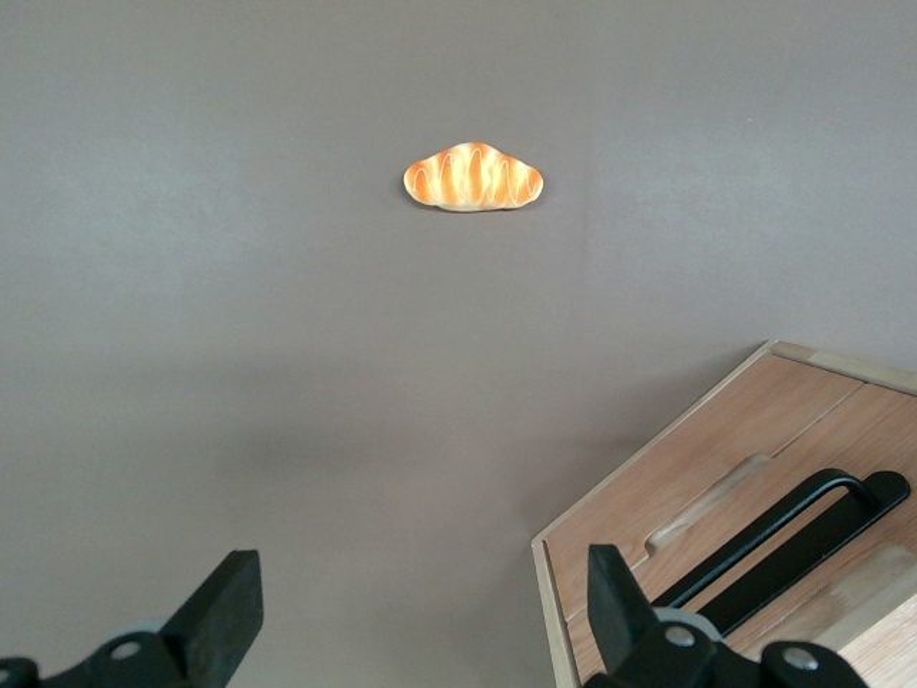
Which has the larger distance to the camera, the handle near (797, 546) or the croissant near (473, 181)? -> the croissant
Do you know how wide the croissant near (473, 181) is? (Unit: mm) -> 61 millimeters
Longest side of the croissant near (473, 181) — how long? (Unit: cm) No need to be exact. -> 13 centimeters
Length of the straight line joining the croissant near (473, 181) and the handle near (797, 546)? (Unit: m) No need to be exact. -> 0.38 meters
